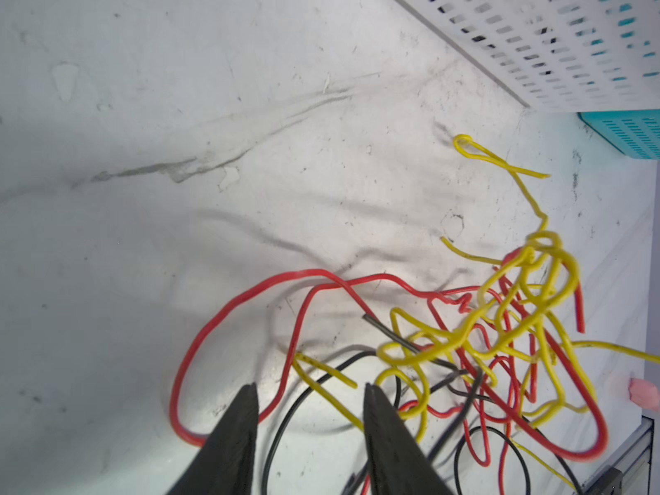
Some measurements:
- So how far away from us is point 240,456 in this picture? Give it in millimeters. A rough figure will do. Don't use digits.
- Seventy-one millimetres.
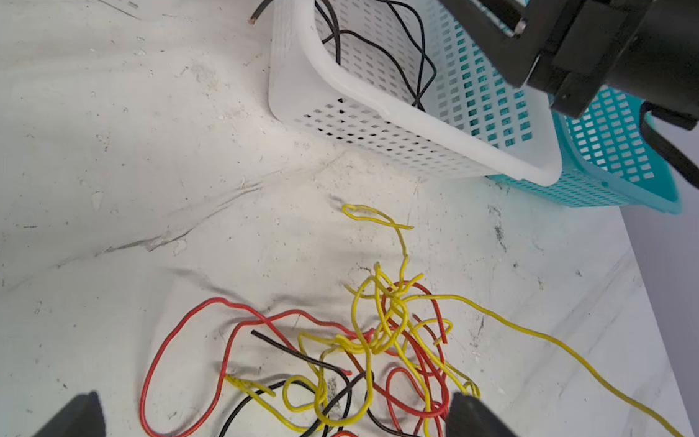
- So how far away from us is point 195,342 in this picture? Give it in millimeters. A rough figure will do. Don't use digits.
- Two hundred forty-five millimetres.
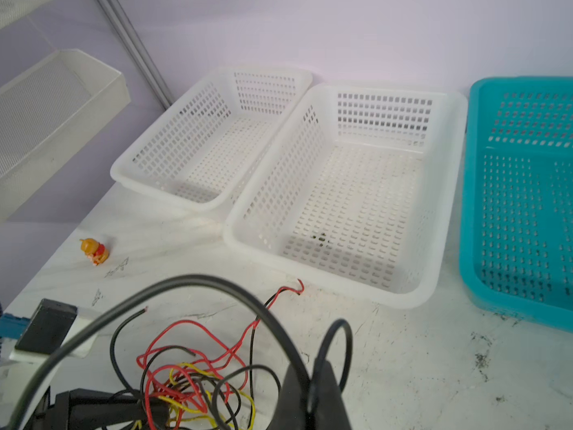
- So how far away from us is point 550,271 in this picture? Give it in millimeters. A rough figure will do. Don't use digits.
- Three hundred twenty-seven millimetres.
